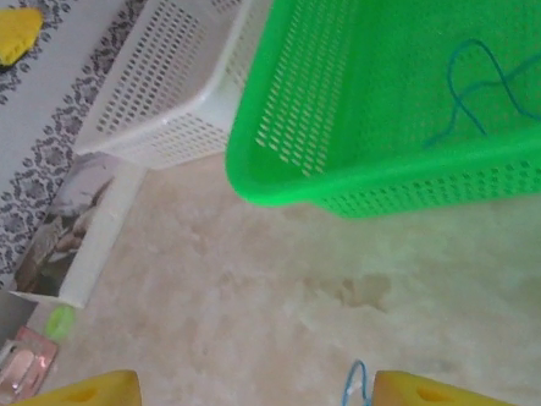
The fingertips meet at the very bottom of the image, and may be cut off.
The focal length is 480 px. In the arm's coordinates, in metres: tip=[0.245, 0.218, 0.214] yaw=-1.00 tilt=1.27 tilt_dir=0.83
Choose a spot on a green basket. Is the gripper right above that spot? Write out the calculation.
Green basket: pixel (347, 100)
Where the gripper would land: below the image
Gap right in the image: about -0.040 m
Gap up in the image: about 0.328 m
Image right, in the arm's axes = (cos(yaw), sin(yaw)) = (cos(-1.00), sin(-1.00)) = (0.540, -0.841)
Image up, in the arm's axes = (-sin(yaw), cos(yaw)) = (0.841, 0.540)
Move = gap right * image right + gap up * image up = -0.040 * (0.540, -0.841) + 0.328 * (0.841, 0.540) = (0.254, 0.211) m
Goal = tip + move = (0.245, 0.218) + (0.254, 0.211) = (0.499, 0.429) m
Distance to move = sqrt(0.254^2 + 0.211^2) = 0.330 m
Lined up (within 0.02 m)? 0.330 >= 0.02, so no
